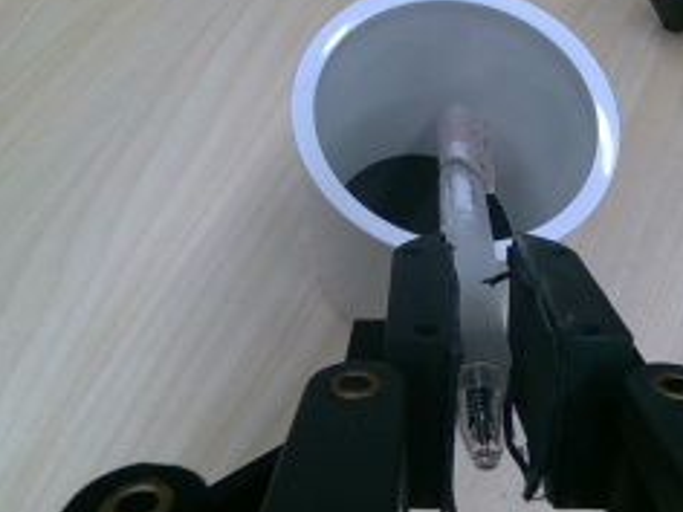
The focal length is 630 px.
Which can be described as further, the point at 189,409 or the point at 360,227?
the point at 189,409

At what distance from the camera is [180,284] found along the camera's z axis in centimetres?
24.6

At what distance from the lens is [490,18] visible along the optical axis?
0.181 meters

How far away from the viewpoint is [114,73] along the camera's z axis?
0.926 ft

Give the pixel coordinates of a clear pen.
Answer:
(470, 218)

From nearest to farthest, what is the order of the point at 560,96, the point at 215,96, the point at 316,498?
the point at 316,498 < the point at 560,96 < the point at 215,96

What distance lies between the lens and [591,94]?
0.164m

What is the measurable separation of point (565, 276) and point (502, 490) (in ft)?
0.494

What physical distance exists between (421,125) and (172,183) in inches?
4.08

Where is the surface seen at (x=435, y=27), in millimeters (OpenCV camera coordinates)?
(29, -69, 187)

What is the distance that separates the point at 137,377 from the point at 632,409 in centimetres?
19.7

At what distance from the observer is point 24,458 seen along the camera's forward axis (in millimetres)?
224

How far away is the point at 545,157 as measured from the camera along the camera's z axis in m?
0.196

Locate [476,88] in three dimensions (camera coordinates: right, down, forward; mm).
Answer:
(45, -56, 205)

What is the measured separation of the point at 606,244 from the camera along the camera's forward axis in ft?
0.822

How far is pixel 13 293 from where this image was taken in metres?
0.246

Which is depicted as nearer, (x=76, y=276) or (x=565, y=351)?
(x=565, y=351)

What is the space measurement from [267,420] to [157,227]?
0.287ft
